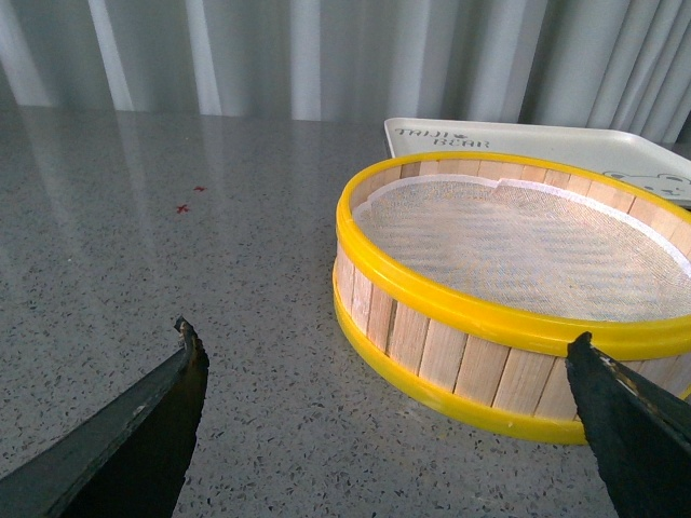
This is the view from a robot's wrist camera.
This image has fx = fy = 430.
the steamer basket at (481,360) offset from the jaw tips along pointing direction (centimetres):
6.4
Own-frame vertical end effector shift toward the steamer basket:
down
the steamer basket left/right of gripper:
right
